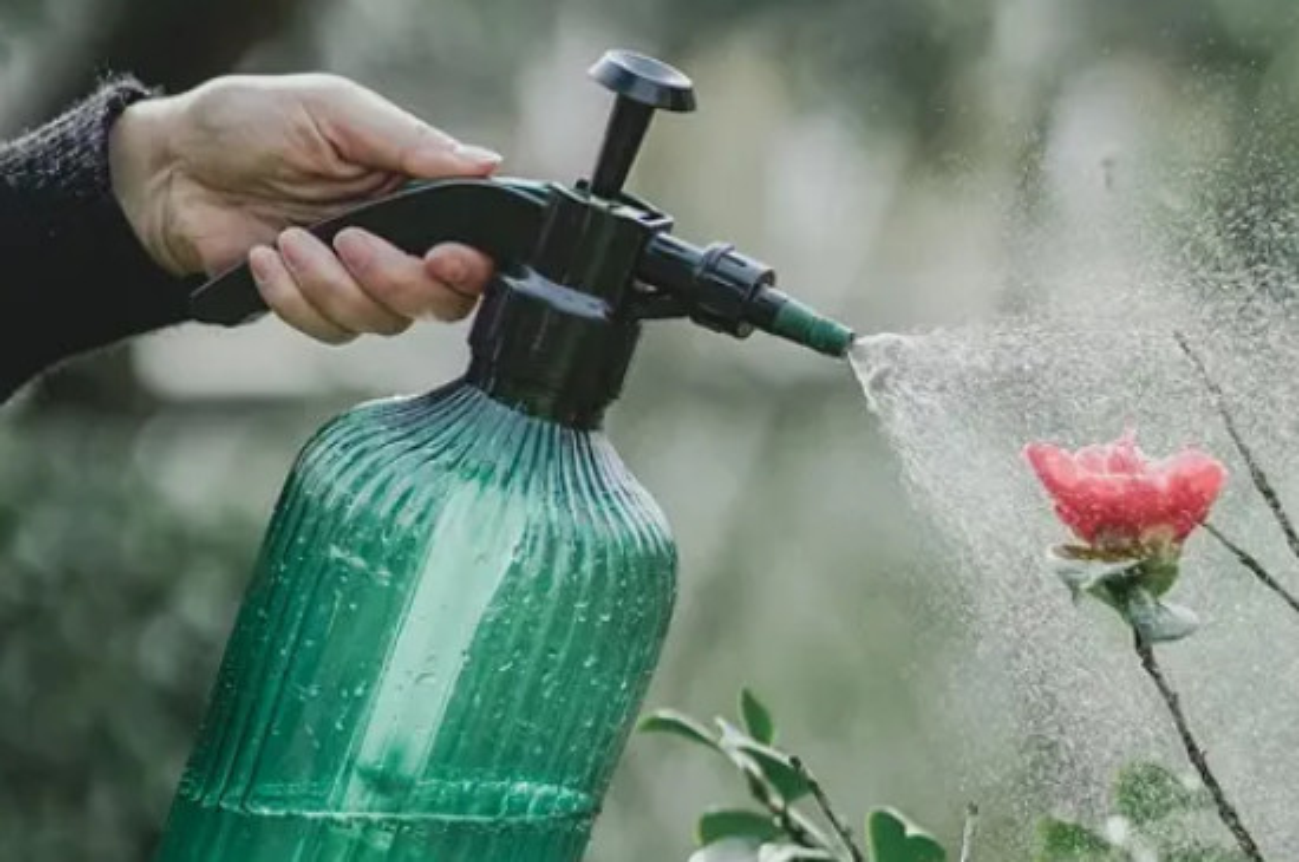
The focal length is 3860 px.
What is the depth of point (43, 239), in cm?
144.3
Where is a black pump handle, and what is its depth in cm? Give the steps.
Position in the image: (412, 232)
Opposite edges: (190, 298), (544, 190)
Size in the image = sqrt((544 - 190)**2 + (298 - 190)**2) = 370 px
True size ~ 11.4 cm
Depth = focal length * true size / size in the image = 3860 * 11.4 / 370 = 118.9 cm
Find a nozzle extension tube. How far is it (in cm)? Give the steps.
Position in the image: (735, 296)
Opposite edges: (645, 253), (851, 345)
Size in the image = sqrt((851 - 645)**2 + (345 - 253)**2) = 226 px
True size ~ 6.6 cm
Depth = focal length * true size / size in the image = 3860 * 6.6 / 226 = 112.7 cm
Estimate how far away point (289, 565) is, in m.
1.189
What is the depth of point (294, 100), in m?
1.352
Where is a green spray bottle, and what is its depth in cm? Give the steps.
Position in the image: (468, 541)
Opposite edges: (320, 860), (681, 74)
Size in the image = sqrt((681 - 320)**2 + (860 - 74)**2) = 865 px
True size ~ 26.2 cm
Depth = focal length * true size / size in the image = 3860 * 26.2 / 865 = 116.9 cm
